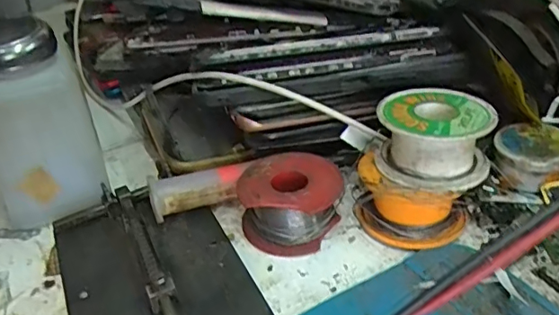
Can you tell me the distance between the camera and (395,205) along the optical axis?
0.249 m

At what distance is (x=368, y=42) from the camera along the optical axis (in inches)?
11.85

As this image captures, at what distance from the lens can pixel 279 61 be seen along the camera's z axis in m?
0.305

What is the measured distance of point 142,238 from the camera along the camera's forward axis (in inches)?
10.34

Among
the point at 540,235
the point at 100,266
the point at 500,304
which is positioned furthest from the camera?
the point at 100,266

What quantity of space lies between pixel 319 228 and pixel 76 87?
0.132 m

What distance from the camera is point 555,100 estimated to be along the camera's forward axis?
0.300 meters

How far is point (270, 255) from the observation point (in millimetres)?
259

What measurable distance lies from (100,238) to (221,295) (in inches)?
3.13

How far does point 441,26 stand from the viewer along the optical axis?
30.1 centimetres

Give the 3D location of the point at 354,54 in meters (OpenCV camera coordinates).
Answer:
(0.043, -0.059, 0.306)

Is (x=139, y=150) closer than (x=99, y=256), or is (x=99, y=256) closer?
(x=99, y=256)

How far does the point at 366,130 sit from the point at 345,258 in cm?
8.0

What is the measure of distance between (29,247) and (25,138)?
0.192 feet

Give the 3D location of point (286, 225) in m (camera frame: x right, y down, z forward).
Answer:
(0.003, 0.033, 0.263)

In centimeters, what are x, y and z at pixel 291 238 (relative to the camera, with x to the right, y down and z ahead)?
(0.6, 3.9, 26.2)

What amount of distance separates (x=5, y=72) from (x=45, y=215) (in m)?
0.078

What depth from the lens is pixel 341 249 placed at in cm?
26.0

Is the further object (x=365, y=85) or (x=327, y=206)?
(x=365, y=85)

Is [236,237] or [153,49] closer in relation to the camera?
[236,237]

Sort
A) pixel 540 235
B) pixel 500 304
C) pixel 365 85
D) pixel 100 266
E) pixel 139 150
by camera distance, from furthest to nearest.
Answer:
pixel 139 150 > pixel 365 85 > pixel 100 266 > pixel 500 304 > pixel 540 235

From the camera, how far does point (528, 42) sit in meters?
0.297
